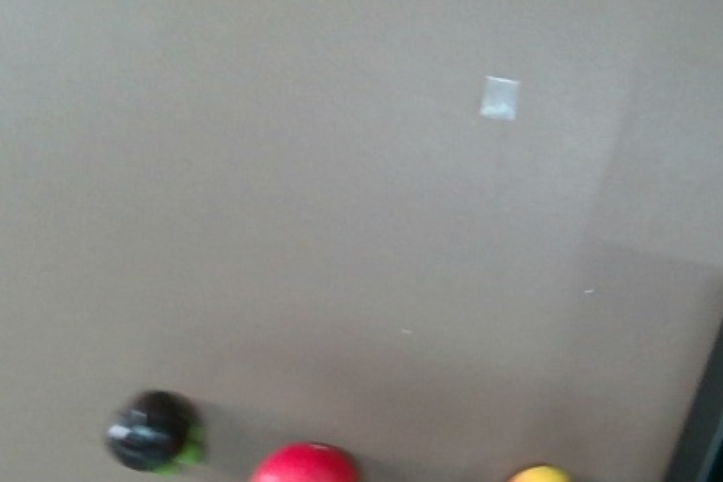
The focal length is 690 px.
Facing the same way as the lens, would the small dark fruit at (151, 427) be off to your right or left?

Left.

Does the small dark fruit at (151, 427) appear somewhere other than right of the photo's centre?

Yes.

